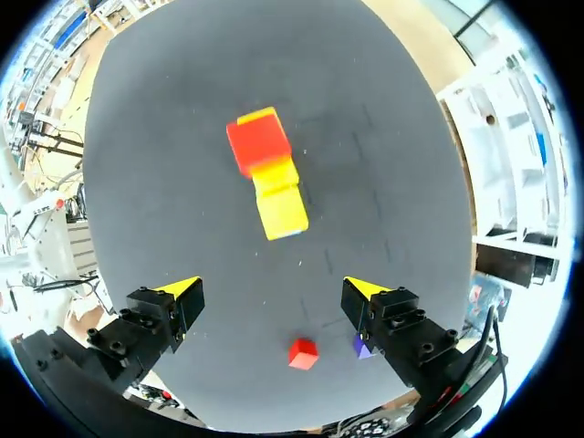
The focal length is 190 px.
The distance between the camera and the point at (270, 357) comes out to 0.225 meters.
The depth of the point at (289, 229) is 0.131 meters.
The point at (411, 162) is at a depth of 0.219 meters.
In camera coordinates, the point at (209, 280) has a depth of 0.222 meters.
The distance from the point at (274, 255) to the point at (190, 239) is 0.106 meters.
The image puts the point at (274, 255) at a depth of 0.221 meters.
As the crow flies, the point at (289, 229) to the point at (209, 280) is 0.151 meters.
